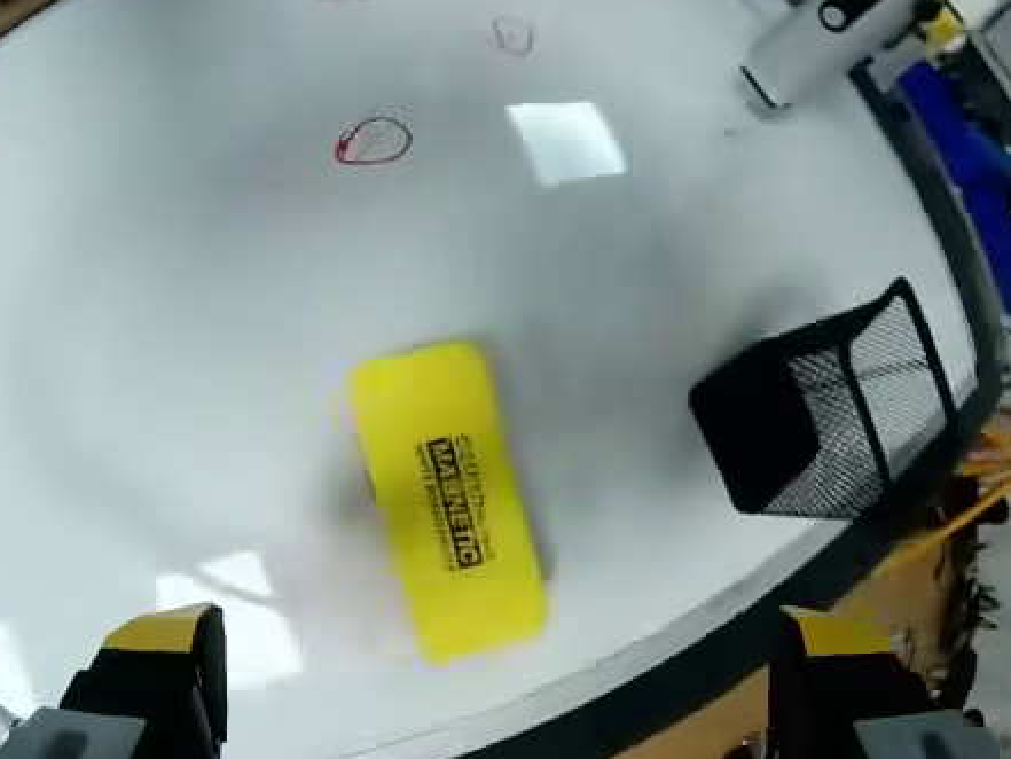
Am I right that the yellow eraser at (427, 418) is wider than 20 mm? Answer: yes
